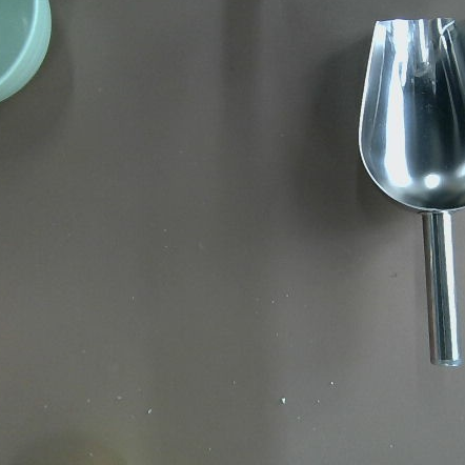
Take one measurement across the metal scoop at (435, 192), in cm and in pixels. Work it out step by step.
Real size: about 23.1 cm
Opposite edges: (435, 19), (435, 363)
Size in the image = 363 - 19 = 344 px
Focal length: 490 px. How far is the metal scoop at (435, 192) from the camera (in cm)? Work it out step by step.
Distance from the camera = focal length * real size / size in the image = 490 * 23.1 / 344 = 32.9 cm
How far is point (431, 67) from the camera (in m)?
0.336
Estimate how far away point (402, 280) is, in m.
0.351
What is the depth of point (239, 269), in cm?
35.4
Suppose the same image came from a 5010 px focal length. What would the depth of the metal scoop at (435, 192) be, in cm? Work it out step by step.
Distance from the camera = focal length * real size / size in the image = 5010 * 23.1 / 344 = 336.4 cm
